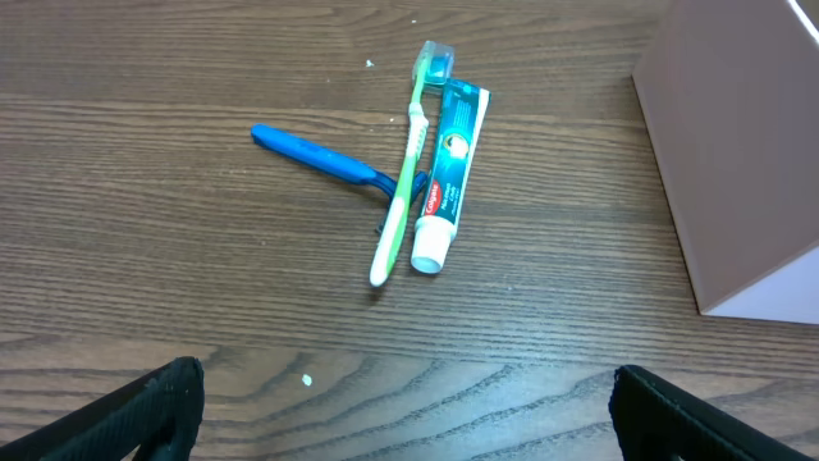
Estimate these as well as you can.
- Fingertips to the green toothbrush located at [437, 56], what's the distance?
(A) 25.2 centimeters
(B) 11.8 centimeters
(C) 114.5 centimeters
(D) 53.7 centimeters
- (A) 25.2 centimeters
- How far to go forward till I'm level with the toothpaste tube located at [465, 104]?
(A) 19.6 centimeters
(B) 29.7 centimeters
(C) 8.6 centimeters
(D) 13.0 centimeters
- (A) 19.6 centimeters
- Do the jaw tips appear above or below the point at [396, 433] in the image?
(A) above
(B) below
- (A) above
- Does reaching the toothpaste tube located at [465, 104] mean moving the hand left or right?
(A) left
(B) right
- (B) right
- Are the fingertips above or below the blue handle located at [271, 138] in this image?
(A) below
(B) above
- (A) below
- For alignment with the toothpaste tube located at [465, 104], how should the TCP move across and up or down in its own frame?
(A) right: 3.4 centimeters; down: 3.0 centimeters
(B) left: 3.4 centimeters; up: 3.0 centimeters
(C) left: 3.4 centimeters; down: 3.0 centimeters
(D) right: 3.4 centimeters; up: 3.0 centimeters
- (D) right: 3.4 centimeters; up: 3.0 centimeters
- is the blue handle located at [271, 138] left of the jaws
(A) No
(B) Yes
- (B) Yes
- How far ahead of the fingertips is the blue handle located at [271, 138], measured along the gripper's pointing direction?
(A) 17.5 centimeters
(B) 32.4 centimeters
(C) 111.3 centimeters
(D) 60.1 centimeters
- (A) 17.5 centimeters
